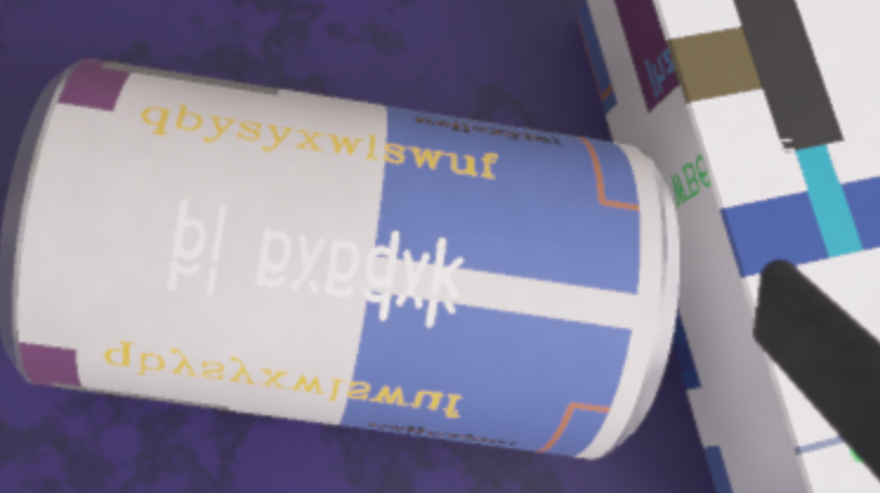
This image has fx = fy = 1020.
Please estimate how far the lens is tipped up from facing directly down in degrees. roughly 16 deg
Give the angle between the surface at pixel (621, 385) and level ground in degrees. roughly 39 deg
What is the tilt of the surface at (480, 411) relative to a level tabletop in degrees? roughly 59 deg
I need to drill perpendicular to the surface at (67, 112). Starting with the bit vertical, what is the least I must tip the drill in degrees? roughly 24 deg
